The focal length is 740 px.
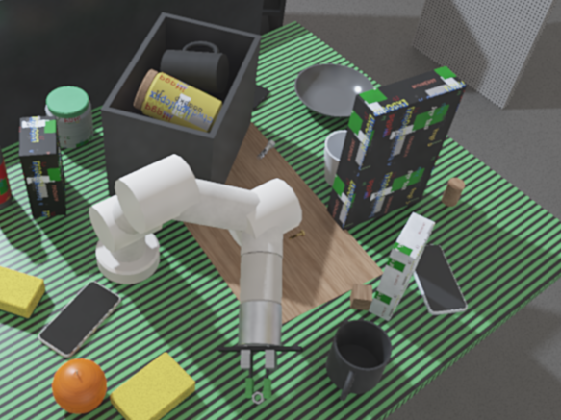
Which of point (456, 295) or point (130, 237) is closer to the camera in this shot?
point (130, 237)

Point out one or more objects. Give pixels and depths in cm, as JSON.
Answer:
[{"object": "cylinder", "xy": [452, 191], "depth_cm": 144.6}, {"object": "sponge", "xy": [152, 393], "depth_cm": 110.4}, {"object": "mug", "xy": [361, 353], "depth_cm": 122.8}, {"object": "box", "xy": [42, 166], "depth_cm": 124.1}]

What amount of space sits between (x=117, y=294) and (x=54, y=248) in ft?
0.508

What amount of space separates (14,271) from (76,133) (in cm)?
33.8

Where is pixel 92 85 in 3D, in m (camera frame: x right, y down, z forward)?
(-0.434, -0.290, 1.684)

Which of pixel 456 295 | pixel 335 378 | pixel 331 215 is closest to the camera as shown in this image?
pixel 335 378

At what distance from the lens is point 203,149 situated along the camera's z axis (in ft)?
4.046

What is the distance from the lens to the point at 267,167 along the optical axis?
1.487m

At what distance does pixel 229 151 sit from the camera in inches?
55.02

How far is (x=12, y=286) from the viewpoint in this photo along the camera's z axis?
46.87 inches

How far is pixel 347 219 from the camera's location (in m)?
1.380

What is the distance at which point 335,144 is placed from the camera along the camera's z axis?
1469 mm

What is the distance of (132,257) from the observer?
4.081 feet

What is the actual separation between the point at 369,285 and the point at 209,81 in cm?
46.0

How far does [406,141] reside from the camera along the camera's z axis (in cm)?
128.9

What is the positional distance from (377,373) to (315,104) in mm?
686

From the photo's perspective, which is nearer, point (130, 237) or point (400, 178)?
point (130, 237)

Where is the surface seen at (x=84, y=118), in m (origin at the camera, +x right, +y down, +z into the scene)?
(-0.383, -0.179, 1.417)
